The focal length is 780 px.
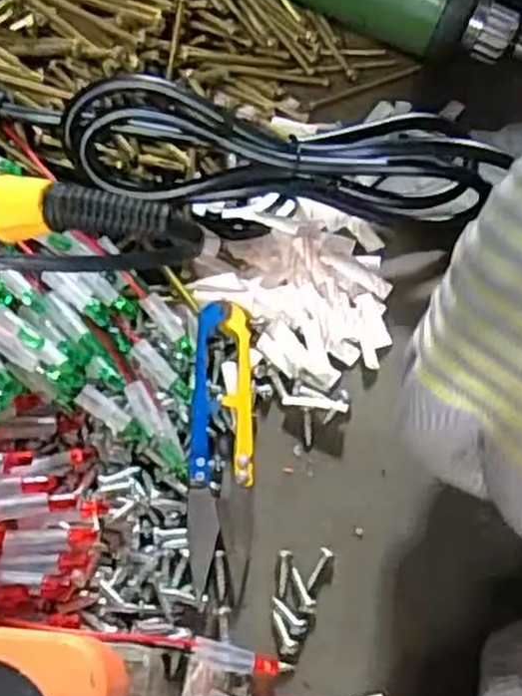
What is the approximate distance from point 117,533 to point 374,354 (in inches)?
4.37

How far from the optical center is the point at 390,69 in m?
0.348

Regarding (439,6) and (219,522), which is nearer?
(219,522)

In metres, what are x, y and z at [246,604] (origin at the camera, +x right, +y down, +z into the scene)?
(-0.005, 0.082, 0.249)

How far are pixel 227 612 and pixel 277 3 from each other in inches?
10.20

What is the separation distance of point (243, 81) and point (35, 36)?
0.086m

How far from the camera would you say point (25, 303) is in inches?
10.07

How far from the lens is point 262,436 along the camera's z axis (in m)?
0.276

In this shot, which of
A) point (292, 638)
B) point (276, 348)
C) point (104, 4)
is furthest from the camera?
point (104, 4)

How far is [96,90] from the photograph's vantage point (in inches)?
10.97

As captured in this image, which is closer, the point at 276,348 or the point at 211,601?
the point at 211,601

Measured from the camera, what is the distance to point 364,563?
0.255 meters

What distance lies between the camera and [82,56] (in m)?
0.303

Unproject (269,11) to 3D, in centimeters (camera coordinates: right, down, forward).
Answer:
(0.4, -15.1, 34.6)

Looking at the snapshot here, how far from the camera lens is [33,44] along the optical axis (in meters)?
0.313

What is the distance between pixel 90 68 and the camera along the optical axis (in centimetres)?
30.5

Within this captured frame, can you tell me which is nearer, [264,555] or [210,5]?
[264,555]

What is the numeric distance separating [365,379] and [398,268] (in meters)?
0.049

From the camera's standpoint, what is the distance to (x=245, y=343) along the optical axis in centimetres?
28.2

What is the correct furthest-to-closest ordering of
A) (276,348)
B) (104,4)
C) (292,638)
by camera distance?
(104,4)
(276,348)
(292,638)

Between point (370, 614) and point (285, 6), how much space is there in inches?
10.20

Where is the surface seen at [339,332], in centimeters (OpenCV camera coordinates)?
(2.9, -0.6, 28.8)

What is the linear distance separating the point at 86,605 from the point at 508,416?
13.9 cm
